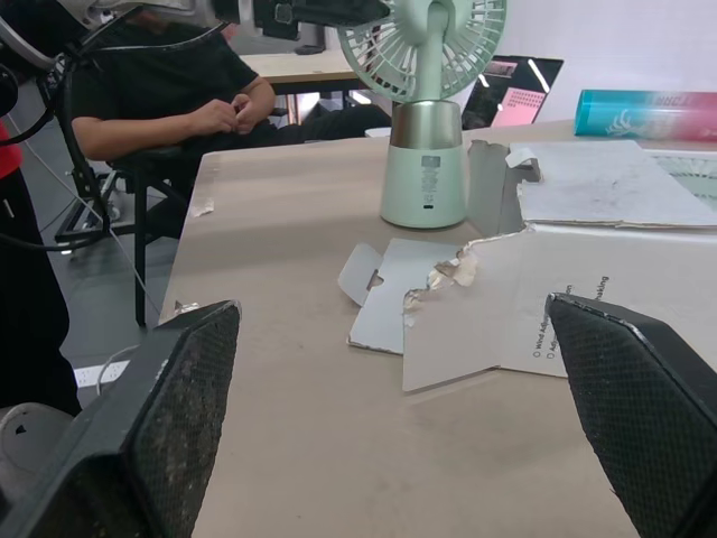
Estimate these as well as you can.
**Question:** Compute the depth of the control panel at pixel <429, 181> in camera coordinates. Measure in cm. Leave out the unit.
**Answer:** 37.4

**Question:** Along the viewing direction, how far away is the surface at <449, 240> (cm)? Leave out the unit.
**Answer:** 37.6

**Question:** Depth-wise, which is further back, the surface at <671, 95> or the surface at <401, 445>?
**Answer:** surface at <671, 95>

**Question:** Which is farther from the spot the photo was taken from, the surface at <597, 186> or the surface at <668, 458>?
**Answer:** surface at <597, 186>

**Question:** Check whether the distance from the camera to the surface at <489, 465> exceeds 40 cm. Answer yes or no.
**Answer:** no

